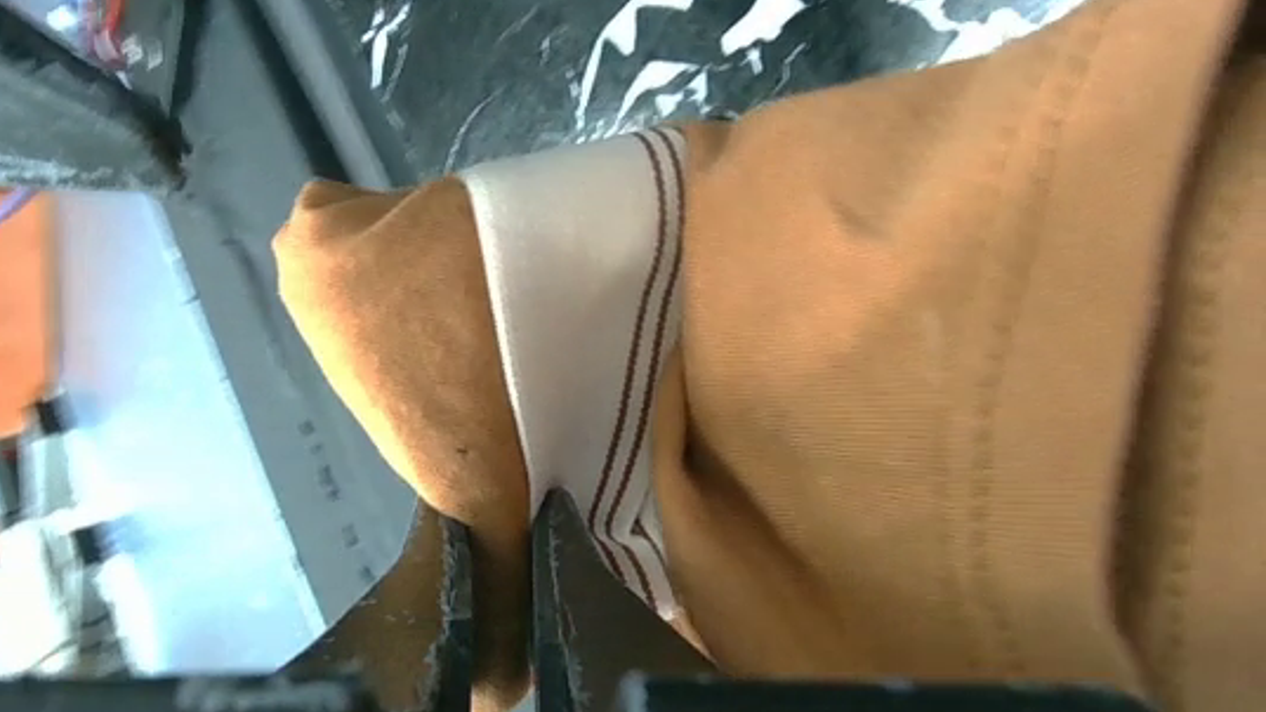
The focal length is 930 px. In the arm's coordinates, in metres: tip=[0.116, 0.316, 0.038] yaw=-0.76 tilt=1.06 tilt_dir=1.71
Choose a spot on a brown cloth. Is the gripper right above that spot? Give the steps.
Brown cloth: pixel (960, 416)
Where the gripper would land: (643, 459)
Gap right in the image ≈ 0.066 m
Gap up in the image ≈ 0.031 m
Image right, in the arm's axes = (cos(yaw), sin(yaw)) = (cos(-0.76), sin(-0.76)) = (0.725, -0.689)
Image up, in the arm's axes = (-sin(yaw), cos(yaw)) = (0.689, 0.725)
Move = gap right × image right + gap up × image up = 0.066 × (0.725, -0.689) + 0.031 × (0.689, 0.725) = (0.069, -0.023) m
New position = tip + move = (0.116, 0.316) + (0.069, -0.023) = (0.185, 0.293) m
Distance to move = √(0.069² + (-0.023)²) = 0.073 m
Lined up (within 0.02 m)? 0.073 ≥ 0.02, so no
